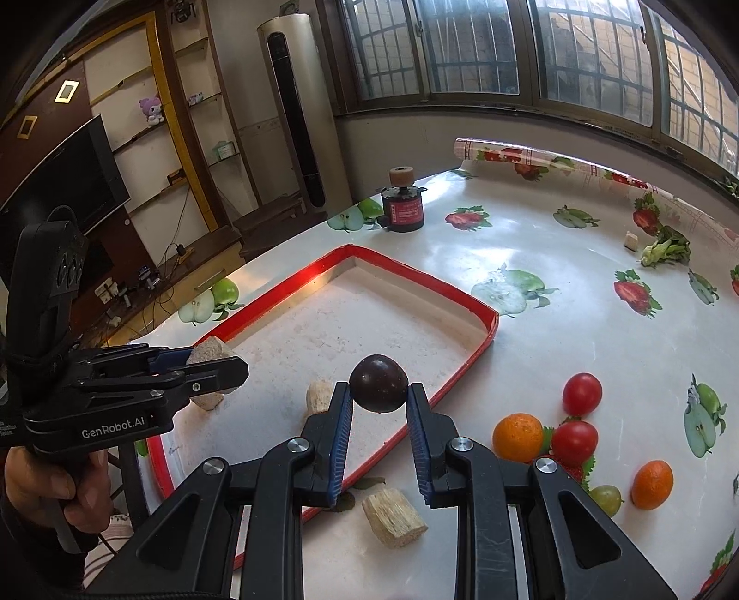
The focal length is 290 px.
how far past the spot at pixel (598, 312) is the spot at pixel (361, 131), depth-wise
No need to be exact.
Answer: 145 cm
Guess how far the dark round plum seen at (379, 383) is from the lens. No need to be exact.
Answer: 11 cm
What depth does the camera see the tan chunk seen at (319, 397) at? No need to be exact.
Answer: 20 cm
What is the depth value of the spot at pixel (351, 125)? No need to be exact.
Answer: 170 cm
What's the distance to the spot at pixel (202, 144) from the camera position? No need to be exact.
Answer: 141 cm
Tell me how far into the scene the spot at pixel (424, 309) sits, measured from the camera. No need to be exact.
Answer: 27 cm
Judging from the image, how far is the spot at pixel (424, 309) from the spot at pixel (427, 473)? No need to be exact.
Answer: 21 cm
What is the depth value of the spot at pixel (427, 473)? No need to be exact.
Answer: 7 cm
